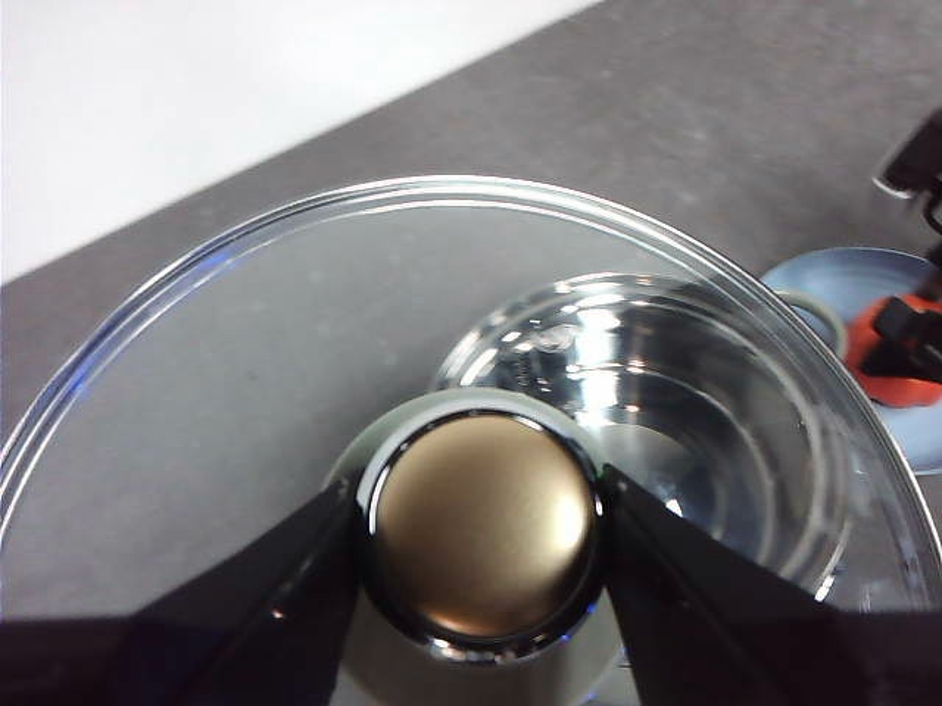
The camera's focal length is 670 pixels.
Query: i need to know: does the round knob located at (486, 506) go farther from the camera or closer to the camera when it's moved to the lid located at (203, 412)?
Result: farther
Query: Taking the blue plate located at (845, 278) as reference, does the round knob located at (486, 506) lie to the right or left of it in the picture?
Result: left
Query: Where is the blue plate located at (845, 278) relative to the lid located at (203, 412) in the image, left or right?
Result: right
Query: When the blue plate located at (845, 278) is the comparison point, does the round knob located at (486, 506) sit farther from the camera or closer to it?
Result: closer
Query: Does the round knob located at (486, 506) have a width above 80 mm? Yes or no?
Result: no
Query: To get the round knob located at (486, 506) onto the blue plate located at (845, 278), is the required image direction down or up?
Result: up
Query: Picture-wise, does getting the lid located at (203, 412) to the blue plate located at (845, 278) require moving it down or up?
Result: up
